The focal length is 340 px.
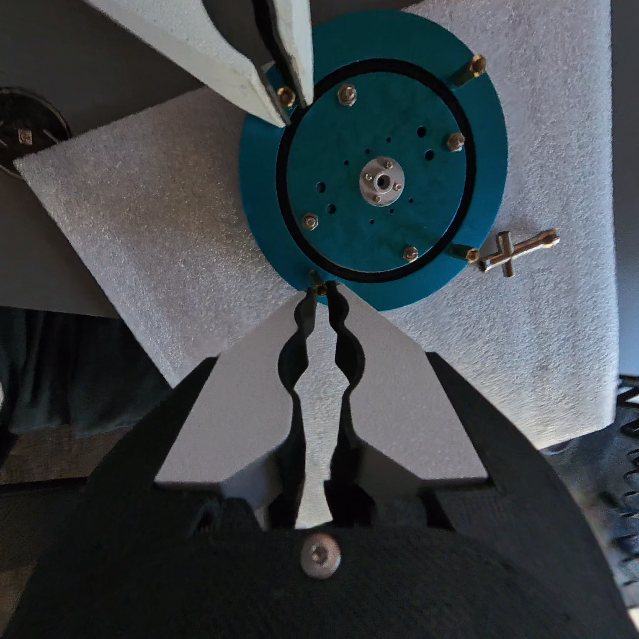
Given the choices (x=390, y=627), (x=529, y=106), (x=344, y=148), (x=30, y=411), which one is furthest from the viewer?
(x=30, y=411)

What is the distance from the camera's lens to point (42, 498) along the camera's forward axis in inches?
12.11

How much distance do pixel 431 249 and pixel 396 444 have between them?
0.120 m

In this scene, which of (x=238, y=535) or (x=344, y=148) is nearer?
(x=238, y=535)

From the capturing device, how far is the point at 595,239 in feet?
0.674

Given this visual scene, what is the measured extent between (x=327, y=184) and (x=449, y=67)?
0.067 meters

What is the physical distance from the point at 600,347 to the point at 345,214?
216mm

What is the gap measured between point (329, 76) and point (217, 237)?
0.278 feet

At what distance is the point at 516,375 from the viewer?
9.20 inches

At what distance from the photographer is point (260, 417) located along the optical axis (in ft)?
0.254

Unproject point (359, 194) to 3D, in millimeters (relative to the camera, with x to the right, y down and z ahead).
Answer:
(18, -56, 150)

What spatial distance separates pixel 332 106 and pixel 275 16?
42mm

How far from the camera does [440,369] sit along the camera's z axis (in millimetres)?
90

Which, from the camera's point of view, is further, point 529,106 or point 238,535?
point 529,106

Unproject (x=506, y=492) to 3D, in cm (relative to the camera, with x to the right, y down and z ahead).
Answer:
(3.5, 3.2, 6.1)

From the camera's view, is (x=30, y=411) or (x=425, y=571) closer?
(x=425, y=571)

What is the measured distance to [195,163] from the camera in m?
0.155

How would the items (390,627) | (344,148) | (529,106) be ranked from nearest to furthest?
1. (390,627)
2. (344,148)
3. (529,106)

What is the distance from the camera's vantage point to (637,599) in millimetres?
1820

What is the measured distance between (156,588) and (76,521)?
2.3cm

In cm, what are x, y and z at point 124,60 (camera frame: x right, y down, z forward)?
(-8.0, -10.7, 14.1)

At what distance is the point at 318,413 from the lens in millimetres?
216

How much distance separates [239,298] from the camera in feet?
0.591
